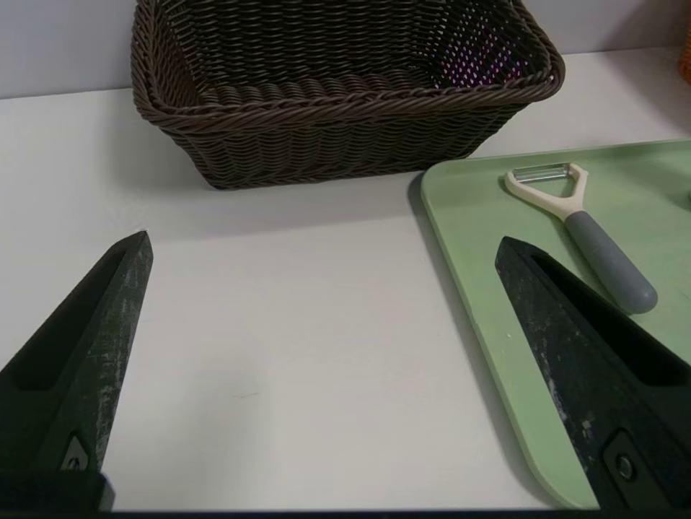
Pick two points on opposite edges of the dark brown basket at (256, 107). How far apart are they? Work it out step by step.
True size ≈ 27.6 cm
Edges: (134, 94), (552, 94)
Size in the image = 552 − 134 = 418 px
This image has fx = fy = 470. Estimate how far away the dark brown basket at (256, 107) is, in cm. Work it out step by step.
Depth = focal length × true size / size in the image = 470 × 27.6 / 418 = 31.0 cm
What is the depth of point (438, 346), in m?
0.302
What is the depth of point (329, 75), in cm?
46.6
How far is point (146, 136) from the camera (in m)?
0.435
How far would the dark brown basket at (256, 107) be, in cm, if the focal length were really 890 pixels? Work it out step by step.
Depth = focal length × true size / size in the image = 890 × 27.6 / 418 = 58.8 cm
